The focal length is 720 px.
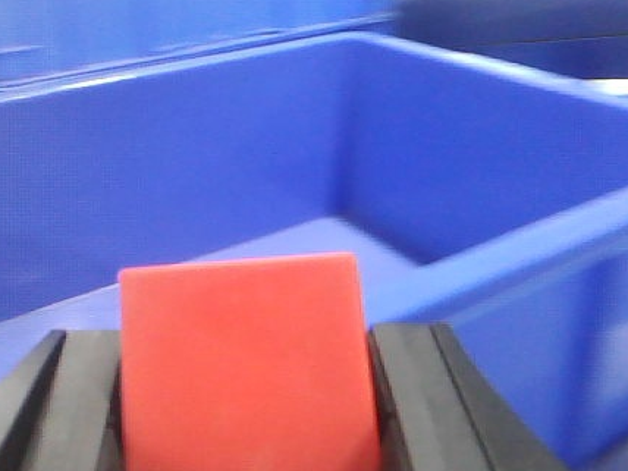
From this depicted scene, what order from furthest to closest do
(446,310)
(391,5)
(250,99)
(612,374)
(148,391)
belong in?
(391,5) → (250,99) → (612,374) → (446,310) → (148,391)

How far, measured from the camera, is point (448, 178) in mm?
571

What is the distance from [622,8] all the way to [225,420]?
2.107 feet

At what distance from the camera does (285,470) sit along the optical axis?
0.10 m

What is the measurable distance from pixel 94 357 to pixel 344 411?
0.121 feet

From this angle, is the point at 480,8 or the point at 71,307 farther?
the point at 480,8

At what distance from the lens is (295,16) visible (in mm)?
651

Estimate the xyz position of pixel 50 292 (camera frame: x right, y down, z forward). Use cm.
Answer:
(-19.9, 4.4, 53.4)

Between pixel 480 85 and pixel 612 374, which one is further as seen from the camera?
pixel 480 85

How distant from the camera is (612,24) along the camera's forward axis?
64.7 centimetres

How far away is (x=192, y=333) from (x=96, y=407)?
0.02 metres

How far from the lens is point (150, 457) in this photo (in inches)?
3.81

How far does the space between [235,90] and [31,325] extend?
0.776 ft

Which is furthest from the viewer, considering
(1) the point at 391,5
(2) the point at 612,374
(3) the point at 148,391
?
(1) the point at 391,5

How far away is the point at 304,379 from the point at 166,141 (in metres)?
0.47

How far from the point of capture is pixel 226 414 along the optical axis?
9.9 centimetres

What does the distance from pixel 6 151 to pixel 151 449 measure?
0.43m

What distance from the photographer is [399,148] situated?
60.5 centimetres

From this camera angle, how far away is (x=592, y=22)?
2.165ft

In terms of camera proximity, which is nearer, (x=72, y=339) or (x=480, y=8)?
(x=72, y=339)

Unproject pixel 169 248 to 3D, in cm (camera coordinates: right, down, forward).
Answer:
(-11.8, 1.1, 58.3)

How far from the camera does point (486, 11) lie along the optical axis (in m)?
0.74

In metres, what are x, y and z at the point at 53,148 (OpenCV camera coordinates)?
(-0.184, -0.061, 0.495)
